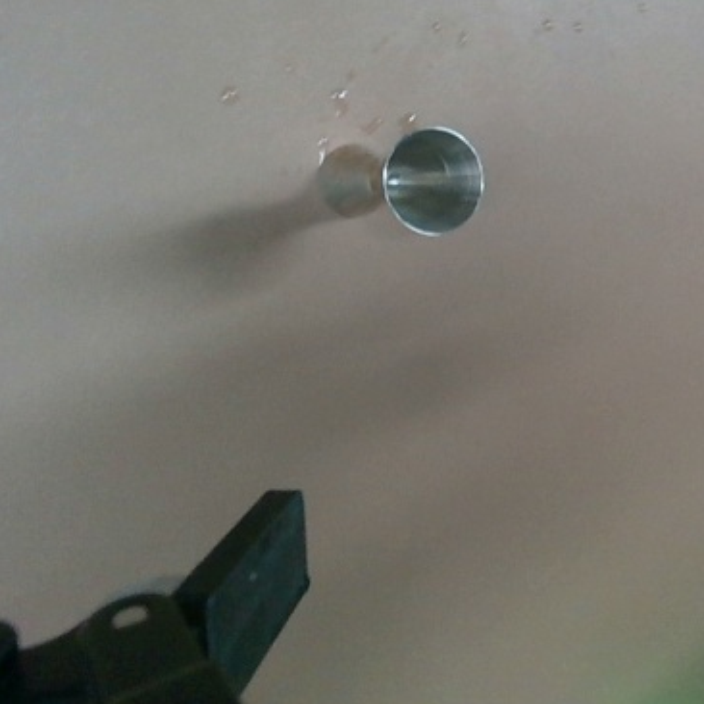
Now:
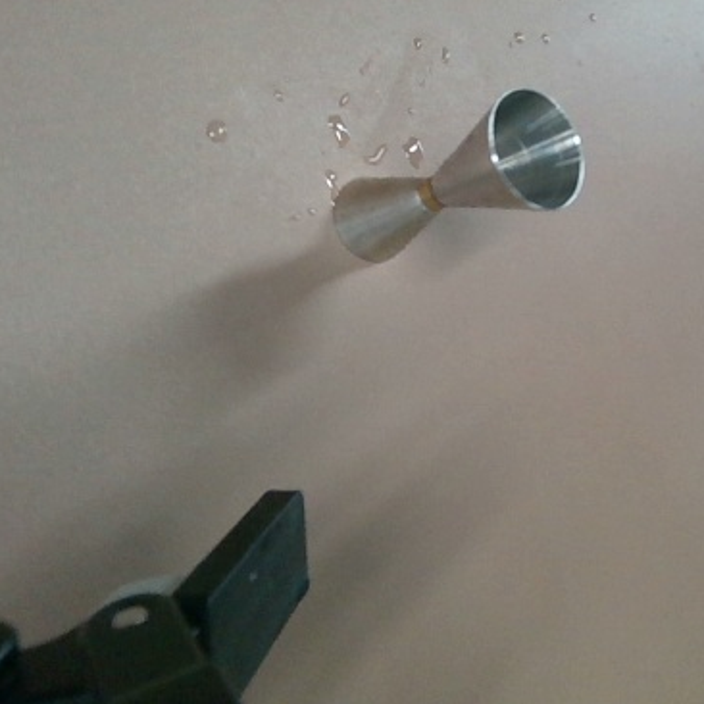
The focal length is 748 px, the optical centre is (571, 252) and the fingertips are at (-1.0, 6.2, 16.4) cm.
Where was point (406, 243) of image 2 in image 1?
[373, 209]
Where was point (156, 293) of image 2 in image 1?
[153, 221]
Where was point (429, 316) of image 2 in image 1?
[393, 268]
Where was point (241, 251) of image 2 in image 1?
[230, 193]
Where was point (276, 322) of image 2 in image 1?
[251, 255]
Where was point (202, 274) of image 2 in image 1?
[194, 210]
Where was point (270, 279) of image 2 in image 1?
[252, 220]
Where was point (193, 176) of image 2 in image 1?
[198, 132]
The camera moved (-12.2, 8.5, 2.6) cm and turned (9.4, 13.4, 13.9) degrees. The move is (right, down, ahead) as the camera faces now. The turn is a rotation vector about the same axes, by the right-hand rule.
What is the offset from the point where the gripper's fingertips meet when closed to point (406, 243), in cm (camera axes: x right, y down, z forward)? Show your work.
Match in image 1: (373, 209)
Lens distortion: small
Corrected for the turn = (373, 209) rotated by (-9.4, -13.4, -13.9) degrees = (178, 410)
Disparity in x = 178 - 406 = -228 px
Pixels from centre = 178 - 571 = -393 px
Depth = (focal length * move right - pixels from centre * move ahead) / disparity = (748 * (-12.2) - (-393) * 2.6) / (-228) = (-9125.6 - (-1021.8)) / (-228) = -8103.8 / (-228) = 35.5 cm
Right of the camera = (x - centre x) * depth / focal length = (406 - 571) * 35.5 / 748 = -7.8 cm
Down from the camera = (y - centre y) * depth / focal length = (243 - 252) * 35.5 / 748 = -0.4 cm
From the fingertips = (right, down, depth) - fingertips = (-7.8, -0.4, 35.5) - (-1.0, 6.2, 16.4) = (-6.8, -6.6, 19.1) cm
Between the fingers? no
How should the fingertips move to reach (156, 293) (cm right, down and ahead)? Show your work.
Match in image 1: (153, 221)
Lens distortion: small
Corrected for the turn = (153, 221) rotated by (-9.4, -13.4, -13.9) degrees = (-105, 497)
Disparity in x = -105 - 156 = -261 px
Pixels from centre = -105 - 571 = -676 px
Depth = (focal length * move right - pixels from centre * move ahead) / disparity = (748 * (-12.2) - (-676) * 2.6) / (-261) = (-9125.6 - (-1757.6)) / (-261) = -7368 / (-261) = 28.2 cm
Right of the camera ~ -15.8 cm
Down from the camera ~ 1.6 cm
From the fingertips = (right, down, depth) - fingertips = (-15.8, 1.6, 28.2) - (-1.0, 6.2, 16.4) = (-14.8, -4.6, 11.8) cm
Between the fingers? no
